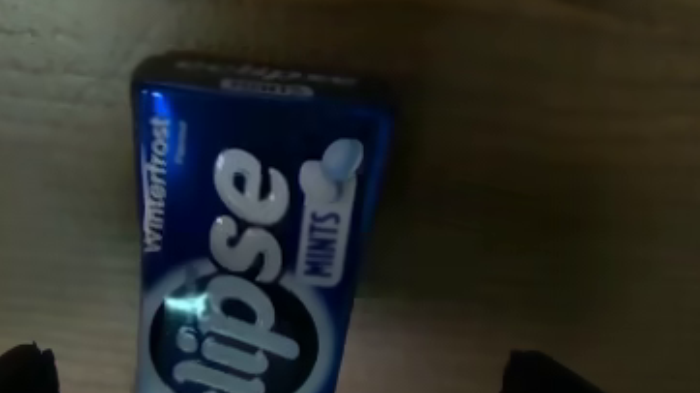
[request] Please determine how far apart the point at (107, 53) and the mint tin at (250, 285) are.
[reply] approx. 4.7 cm
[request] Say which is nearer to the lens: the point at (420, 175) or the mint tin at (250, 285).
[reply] the mint tin at (250, 285)
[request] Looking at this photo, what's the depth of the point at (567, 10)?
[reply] approx. 11.1 cm
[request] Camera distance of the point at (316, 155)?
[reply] approx. 9.1 cm
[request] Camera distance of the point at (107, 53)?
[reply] approx. 10.4 cm
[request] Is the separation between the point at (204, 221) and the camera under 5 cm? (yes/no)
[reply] no
